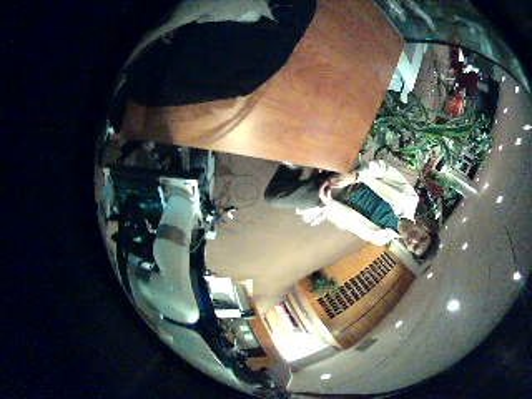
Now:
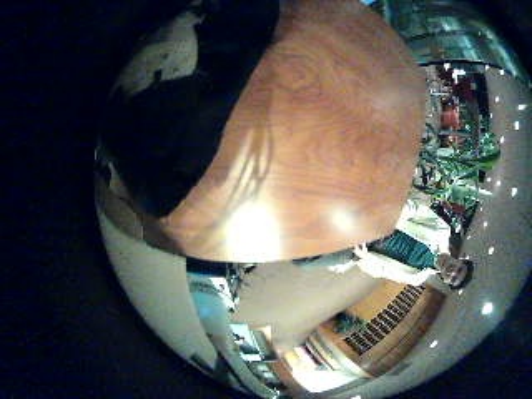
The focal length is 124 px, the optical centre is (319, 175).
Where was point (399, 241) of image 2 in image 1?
[365, 197]
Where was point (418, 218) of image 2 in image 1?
[386, 179]
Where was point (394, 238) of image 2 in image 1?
[361, 192]
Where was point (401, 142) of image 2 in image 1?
[351, 84]
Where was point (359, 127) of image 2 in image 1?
[300, 63]
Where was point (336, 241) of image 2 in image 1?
[279, 151]
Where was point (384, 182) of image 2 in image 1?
[329, 112]
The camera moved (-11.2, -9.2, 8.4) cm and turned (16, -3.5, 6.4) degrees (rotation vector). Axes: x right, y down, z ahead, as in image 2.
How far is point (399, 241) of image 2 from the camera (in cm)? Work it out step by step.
Same point in image 1: (365, 197)
Lens distortion: too large to triangulate
Estimated depth ≈ 61.3 cm
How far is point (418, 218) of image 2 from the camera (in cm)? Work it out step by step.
Same point in image 1: (386, 179)
Lens distortion: too large to triangulate
Estimated depth ≈ 61.7 cm
